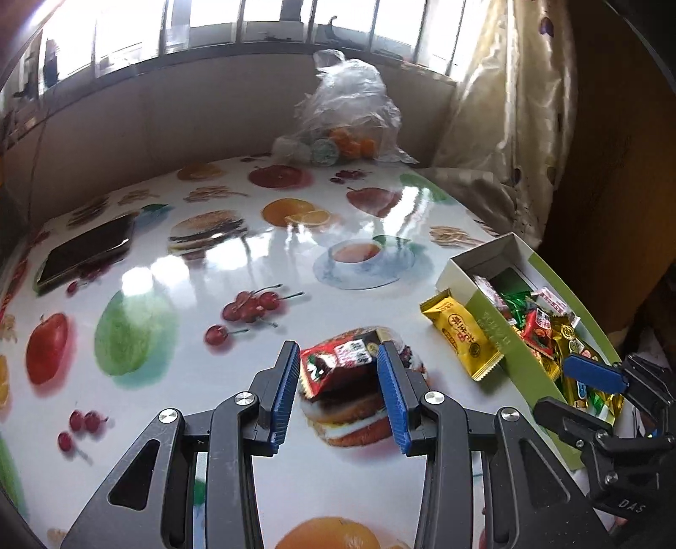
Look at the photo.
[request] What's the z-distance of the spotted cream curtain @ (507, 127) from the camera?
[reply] 18.1 inches.
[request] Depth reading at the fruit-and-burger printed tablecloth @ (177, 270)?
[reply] 8.3 inches.
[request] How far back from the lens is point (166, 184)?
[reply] 12.6 inches.
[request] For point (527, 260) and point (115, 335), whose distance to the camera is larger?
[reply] Point (527, 260).
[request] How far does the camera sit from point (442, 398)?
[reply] 3.0 inches.
